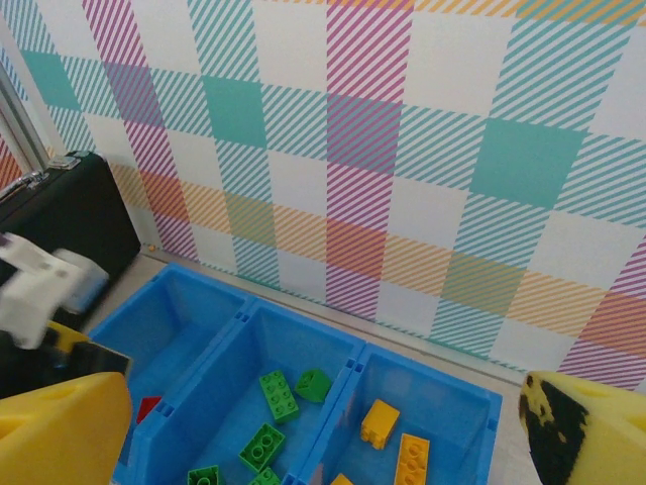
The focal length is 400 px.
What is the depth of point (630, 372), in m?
0.500
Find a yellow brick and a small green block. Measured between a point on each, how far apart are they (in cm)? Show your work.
Yellow brick: pixel (378, 426), depth ≈ 46.8 cm
Small green block: pixel (284, 406), depth ≈ 49.9 cm
Gap in the image plane ≈ 11.4 cm
Depth gap = 49.9 − 46.8 = 3.1 cm
Distance = √(gap in the image plane² + depth gap²) = √(11.4² + 3.1²) = 11.8 cm
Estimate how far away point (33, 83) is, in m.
0.651
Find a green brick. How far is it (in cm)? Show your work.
Position in the image: (313, 388)
Edge pixels: (307, 398), (321, 370)
Size in the image = √((321 − 307)² + (398 − 370)²) = 31 px
Real size ≈ 4.0 cm
Distance from the camera = focal length × real size / size in the image = 400 × 4.0 / 31 = 51.6 cm
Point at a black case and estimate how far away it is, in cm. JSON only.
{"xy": [75, 212], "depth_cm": 56.9}
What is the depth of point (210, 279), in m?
0.546
